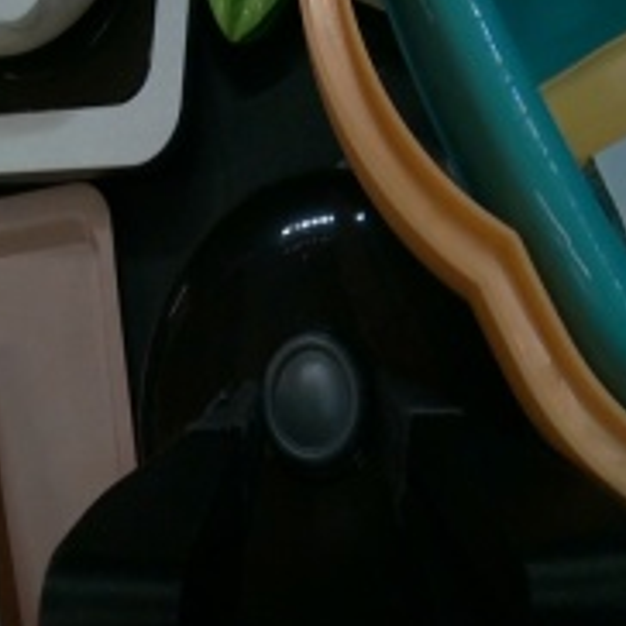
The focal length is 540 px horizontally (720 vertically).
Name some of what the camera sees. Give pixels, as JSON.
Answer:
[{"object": "round glossy black pot lid", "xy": [314, 386]}, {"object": "teal oval plastic basket", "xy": [541, 166]}]

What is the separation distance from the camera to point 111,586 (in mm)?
70

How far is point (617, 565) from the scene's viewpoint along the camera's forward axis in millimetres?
71

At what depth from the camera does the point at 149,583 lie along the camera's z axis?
71 millimetres

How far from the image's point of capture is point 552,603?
7.0 cm

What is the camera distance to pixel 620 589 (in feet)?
0.231

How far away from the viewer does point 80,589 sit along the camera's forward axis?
70 mm
